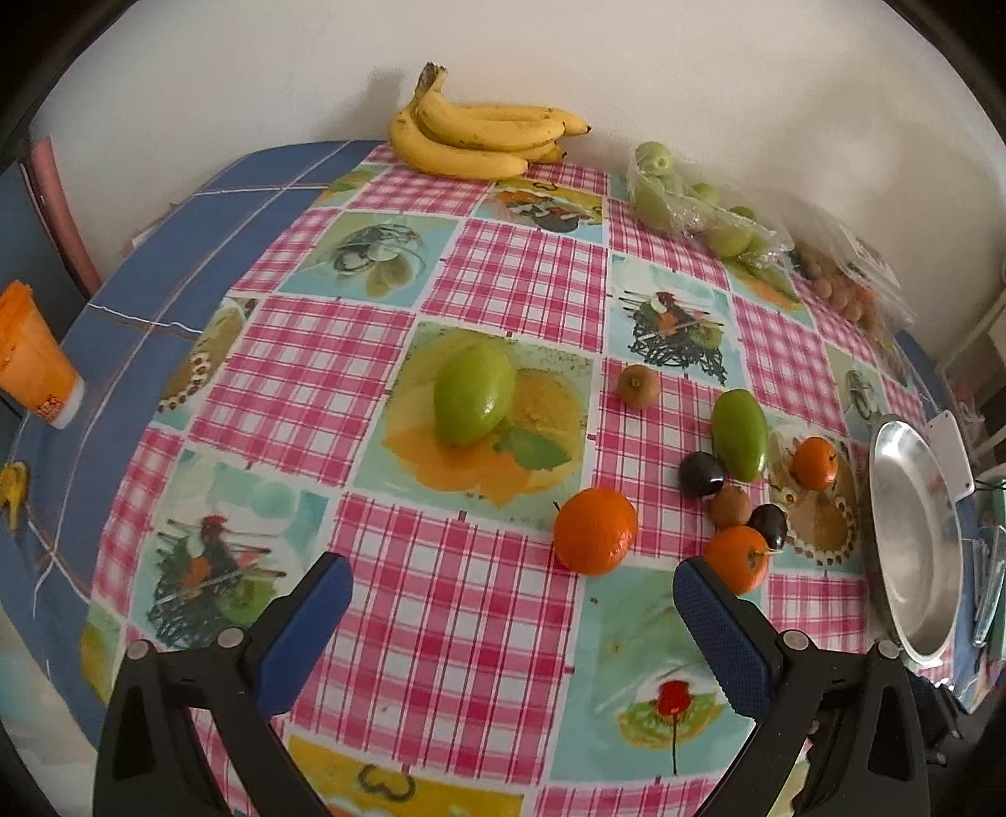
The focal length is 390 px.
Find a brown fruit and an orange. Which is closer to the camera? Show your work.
Brown fruit: pixel (637, 381), depth ~ 20.4 cm
Orange: pixel (595, 528), depth ~ 15.2 cm
Comparison: 15.2 < 20.4
Closer: orange
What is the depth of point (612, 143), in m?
0.347
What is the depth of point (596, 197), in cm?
34.4
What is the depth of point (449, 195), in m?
0.309
